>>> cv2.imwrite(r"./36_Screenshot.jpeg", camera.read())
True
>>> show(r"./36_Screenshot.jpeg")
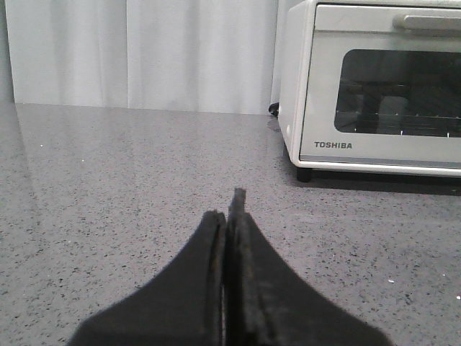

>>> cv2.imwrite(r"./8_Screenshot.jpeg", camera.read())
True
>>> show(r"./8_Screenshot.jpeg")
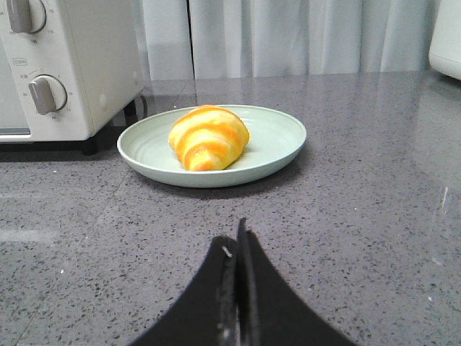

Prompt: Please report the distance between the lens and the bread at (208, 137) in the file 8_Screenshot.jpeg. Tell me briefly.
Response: Roughly 0.337 m.

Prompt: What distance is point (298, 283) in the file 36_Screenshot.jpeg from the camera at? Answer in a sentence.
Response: That's 0.076 m.

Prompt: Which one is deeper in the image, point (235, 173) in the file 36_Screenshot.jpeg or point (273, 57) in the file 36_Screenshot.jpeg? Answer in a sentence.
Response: Point (273, 57) in the file 36_Screenshot.jpeg is the farther one.

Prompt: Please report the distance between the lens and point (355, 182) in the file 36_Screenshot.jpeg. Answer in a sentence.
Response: It's roughly 0.436 m from the lens.

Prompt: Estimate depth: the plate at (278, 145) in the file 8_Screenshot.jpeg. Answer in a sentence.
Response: It's about 0.393 m away.

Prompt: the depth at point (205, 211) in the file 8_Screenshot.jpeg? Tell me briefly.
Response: About 0.292 m.

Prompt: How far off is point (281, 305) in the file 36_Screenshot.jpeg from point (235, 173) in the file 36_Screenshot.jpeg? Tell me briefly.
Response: About 0.387 m apart.

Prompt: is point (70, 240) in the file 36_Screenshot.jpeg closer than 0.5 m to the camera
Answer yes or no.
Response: Yes

